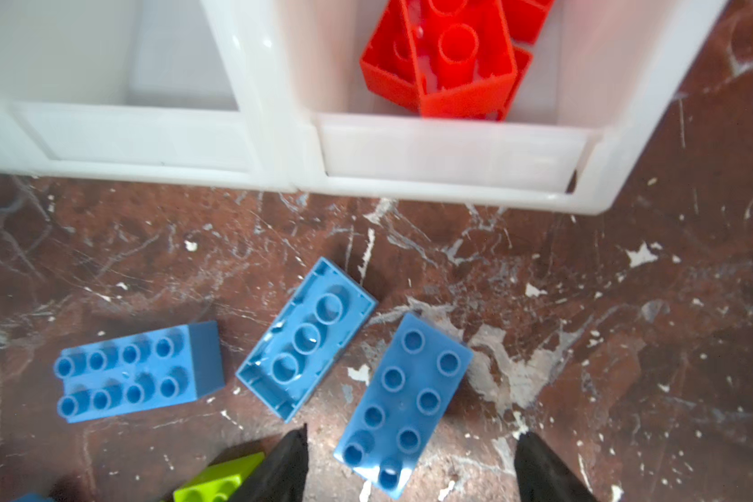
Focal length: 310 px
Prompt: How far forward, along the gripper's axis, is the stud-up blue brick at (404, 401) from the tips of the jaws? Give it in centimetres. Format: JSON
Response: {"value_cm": 2.7}

